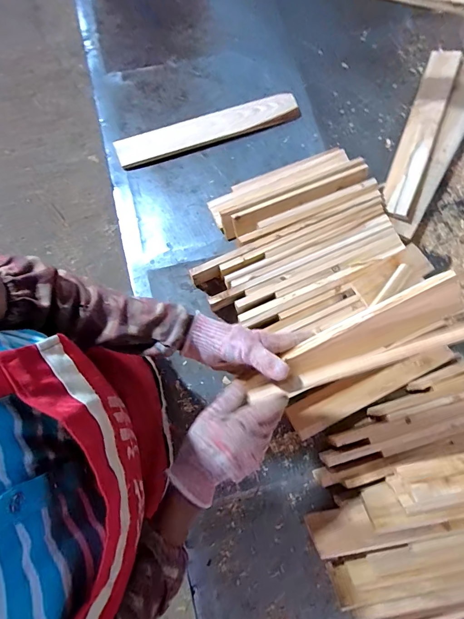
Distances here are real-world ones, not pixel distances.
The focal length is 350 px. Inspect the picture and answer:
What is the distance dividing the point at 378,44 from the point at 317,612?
128.3 cm

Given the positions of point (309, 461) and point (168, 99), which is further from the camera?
point (168, 99)

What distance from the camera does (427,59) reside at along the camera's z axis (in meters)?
0.888

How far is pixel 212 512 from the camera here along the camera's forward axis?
0.677 metres

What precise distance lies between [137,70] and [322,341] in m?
0.841

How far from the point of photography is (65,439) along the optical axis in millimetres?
278

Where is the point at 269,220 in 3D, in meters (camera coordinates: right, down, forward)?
(0.079, -0.186, 0.731)

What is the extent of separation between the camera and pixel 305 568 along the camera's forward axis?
66.4 cm

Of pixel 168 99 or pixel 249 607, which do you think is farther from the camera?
pixel 168 99

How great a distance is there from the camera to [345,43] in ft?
2.954

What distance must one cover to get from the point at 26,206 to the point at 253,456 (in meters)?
1.544

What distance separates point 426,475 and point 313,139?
75.1cm

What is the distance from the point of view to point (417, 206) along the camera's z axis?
763 millimetres

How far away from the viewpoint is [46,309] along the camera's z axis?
0.374m

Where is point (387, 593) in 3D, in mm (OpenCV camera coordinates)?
(247, 450, 556)

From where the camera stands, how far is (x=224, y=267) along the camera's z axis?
0.716 metres

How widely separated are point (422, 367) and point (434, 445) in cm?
14.7

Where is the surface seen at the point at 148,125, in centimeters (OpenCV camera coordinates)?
(-20.1, -44.1, 84.2)

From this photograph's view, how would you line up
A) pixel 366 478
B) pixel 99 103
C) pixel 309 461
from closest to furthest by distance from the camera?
pixel 366 478, pixel 309 461, pixel 99 103

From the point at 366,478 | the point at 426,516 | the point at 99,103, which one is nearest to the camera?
the point at 426,516

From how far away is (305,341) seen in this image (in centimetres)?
48.0

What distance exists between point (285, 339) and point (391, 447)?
0.350m

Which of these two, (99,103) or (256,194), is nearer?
(256,194)
